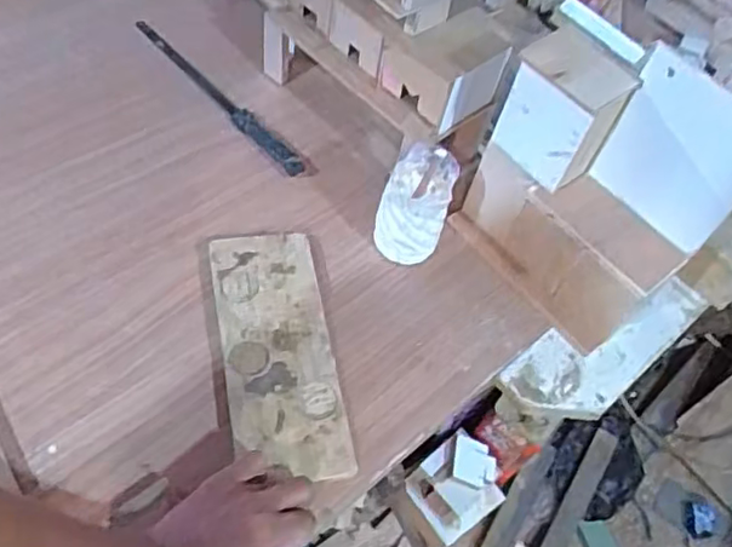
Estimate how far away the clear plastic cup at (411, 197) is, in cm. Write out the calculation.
Opposite edges: (433, 145), (398, 264)
Real span across the line of sight: about 12.0 cm
Span in the image = sqrt((433 - 398)^2 + (264 - 145)^2) = 124 px
Focal length: about 720 px
Depth = focal length * real span / span in the image = 720 * 12.0 / 124 = 69.7 cm
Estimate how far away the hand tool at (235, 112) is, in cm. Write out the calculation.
Opposite edges: (136, 21), (303, 172)
Real span across the line of sight: about 25.4 cm
Span in the image = sqrt((303 - 136)^2 + (172 - 21)^2) = 225 px
Depth = focal length * real span / span in the image = 720 * 25.4 / 225 = 81.3 cm
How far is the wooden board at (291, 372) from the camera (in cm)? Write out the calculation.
Opposite edges: (255, 234), (299, 476)
Real span across the line of sight: about 21.4 cm
Span in the image = sqrt((299 - 255)^2 + (476 - 234)^2) = 246 px
Depth = focal length * real span / span in the image = 720 * 21.4 / 246 = 62.6 cm
